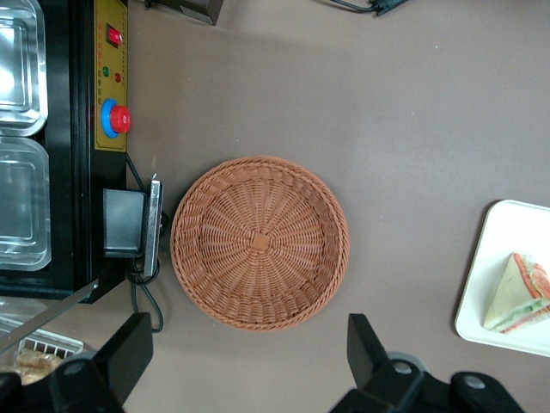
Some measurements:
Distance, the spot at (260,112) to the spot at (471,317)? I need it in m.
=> Around 0.53 m
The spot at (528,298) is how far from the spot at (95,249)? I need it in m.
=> Around 0.67 m
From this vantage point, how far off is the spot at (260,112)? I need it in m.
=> Around 0.57 m
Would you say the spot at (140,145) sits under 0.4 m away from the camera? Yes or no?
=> No
